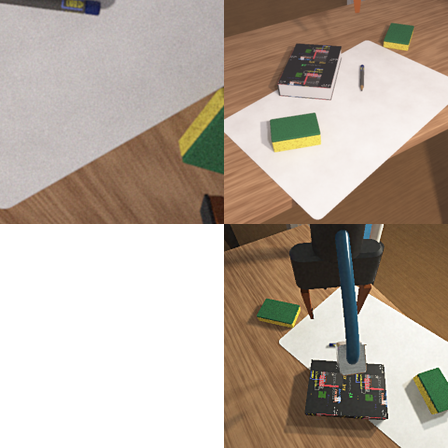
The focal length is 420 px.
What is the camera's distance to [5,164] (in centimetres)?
40.0

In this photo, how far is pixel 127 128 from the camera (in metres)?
0.37

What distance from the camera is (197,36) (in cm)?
30.7

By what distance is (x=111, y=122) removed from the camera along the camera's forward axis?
0.36m
